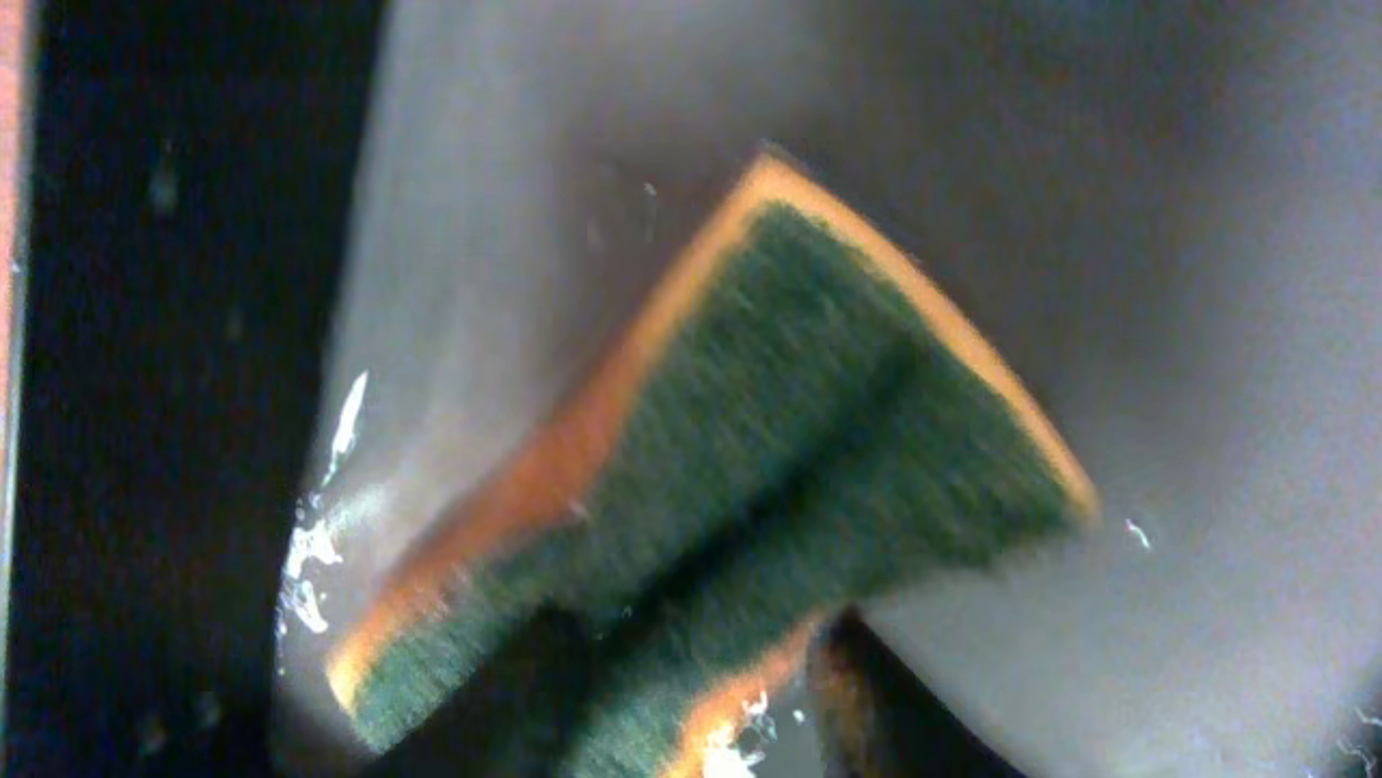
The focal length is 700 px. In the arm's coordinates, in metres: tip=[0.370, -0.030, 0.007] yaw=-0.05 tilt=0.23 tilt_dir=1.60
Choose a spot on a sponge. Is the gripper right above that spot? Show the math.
Sponge: pixel (804, 452)
Going straight down, the gripper lands at: (693, 593)
Offset right in the image ≈ 0.016 m
Offset up in the image ≈ 0.023 m
Image right, in the arm's axes = (cos(yaw), sin(yaw)) = (cos(-0.05), sin(-0.05)) = (0.999, -0.050)
Image up, in the arm's axes = (-sin(yaw), cos(yaw)) = (0.050, 0.999)
Move = offset right × image right + offset up × image up = 0.016 × (0.999, -0.050) + 0.023 × (0.050, 0.999) = (0.017, 0.022) m
Target = tip + move = (0.370, -0.030) + (0.017, 0.022) = (0.387, -0.008) m
Length of the move = √(0.017² + 0.022²) = 0.028 m
Lined up (within 0.02 m)? 0.028 ≥ 0.02, so no
